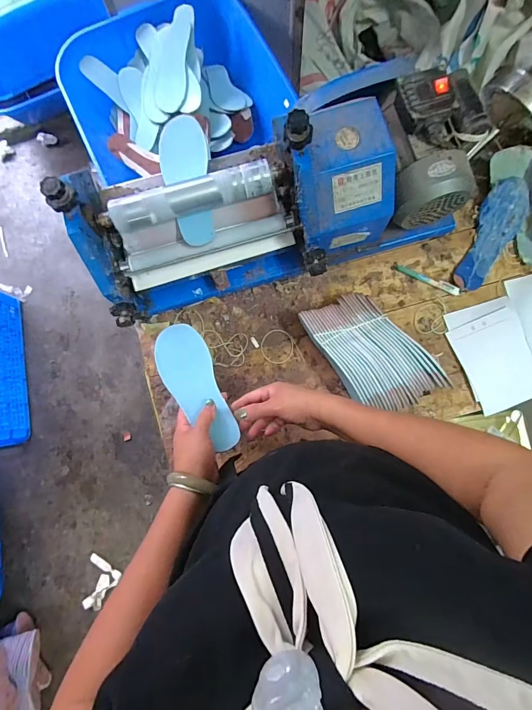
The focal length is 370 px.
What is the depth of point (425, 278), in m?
0.74
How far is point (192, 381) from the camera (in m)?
0.55
